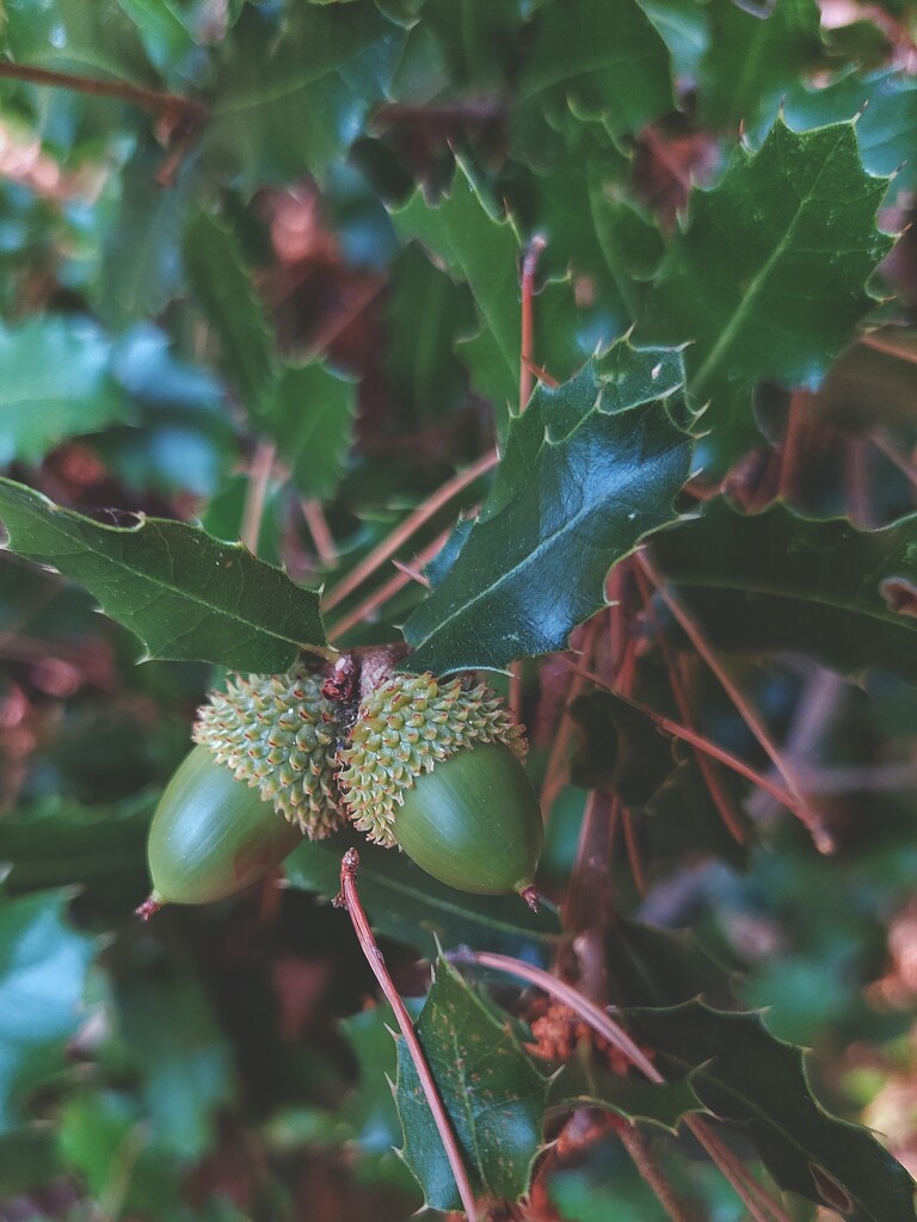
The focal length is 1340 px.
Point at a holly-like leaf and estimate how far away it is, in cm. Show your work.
Position in the image: (769, 271)
Endpoints: (706, 425), (841, 124)
Size in pixels = sqrt((841 - 706)^2 + (425 - 124)^2) = 330 px
Real size ≈ 4.4 cm
Depth = focal length * real size / size in pixels = 1340 * 4.4 / 330 = 17.9 cm
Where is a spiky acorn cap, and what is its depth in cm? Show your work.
Position in the image: (413, 741)
Endpoints: (345, 795), (487, 687)
Size in pixels = sqrt((487 - 345)^2 + (795 - 687)^2) = 178 px
Real size ≈ 2.1 cm
Depth = focal length * real size / size in pixels = 1340 * 2.1 / 178 = 15.8 cm
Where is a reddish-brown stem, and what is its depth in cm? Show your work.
Position in the image: (743, 708)
Endpoints: (642, 551), (830, 850)
Size in pixels = sqrt((830 - 642)^2 + (850 - 551)^2) = 353 px
Real size ≈ 5.1 cm
Depth = focal length * real size / size in pixels = 1340 * 5.1 / 353 = 19.4 cm
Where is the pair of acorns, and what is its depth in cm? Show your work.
Position in the image: (344, 775)
Endpoints: (164, 794), (523, 771)
Size in pixels = sqrt((523 - 164)^2 + (794 - 771)^2) = 360 px
Real size ≈ 4.4 cm
Depth = focal length * real size / size in pixels = 1340 * 4.4 / 360 = 16.4 cm
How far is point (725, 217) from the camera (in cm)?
17.6
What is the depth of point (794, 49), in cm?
19.7
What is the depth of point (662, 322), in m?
0.187
